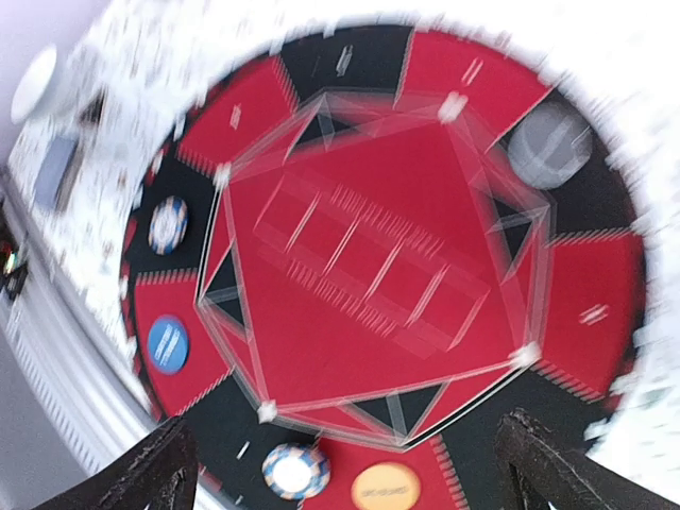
- Tell me the distance from the viewpoint to the spot at <562, 421>.
- 21.6 centimetres
- Tell me which of the spot at <521, 496> and the spot at <477, 16> is more distant from the lens.
- The spot at <477, 16>
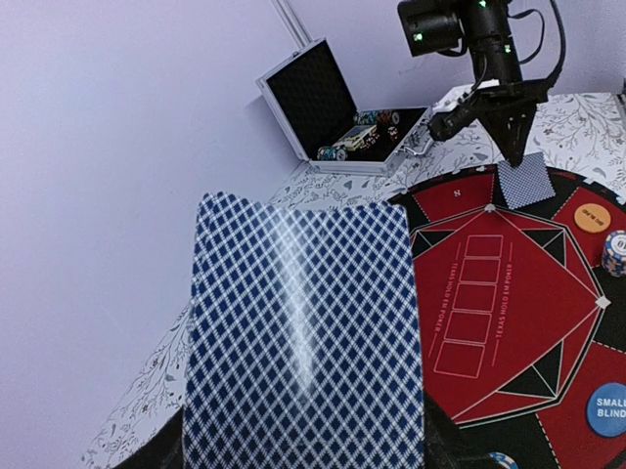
- Tell me the distance from the viewpoint to the spot at <554, 269>.
- 29.6 centimetres
- Tell me which of the spot at <316, 355> and the spot at <104, 159> is more distant from the lens.
- The spot at <104, 159>
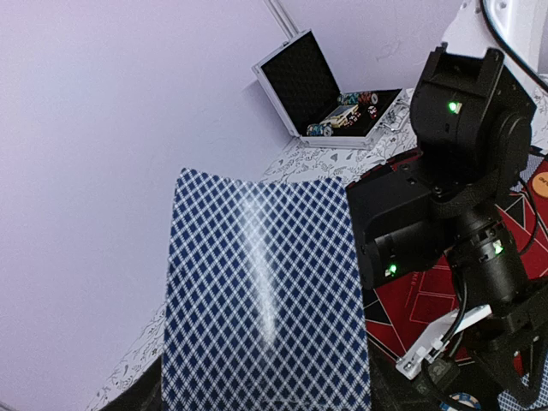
- Tell me the distance from the viewpoint to the spot at <342, 65>.
- 79.4 centimetres
- Tell me which of the spot at <303, 165> and the spot at <74, 78> is more distant from the lens.
- The spot at <303, 165>
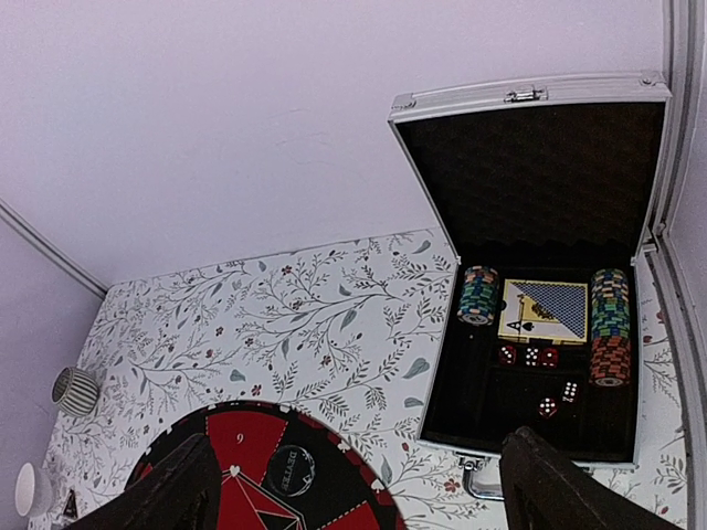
- Tell me the distance from the viewpoint to the spot at <225, 198>.
- 51.5 centimetres
- Tell me which of the spot at <133, 313> and the spot at <526, 359> is more distant from the lens.
- The spot at <133, 313>
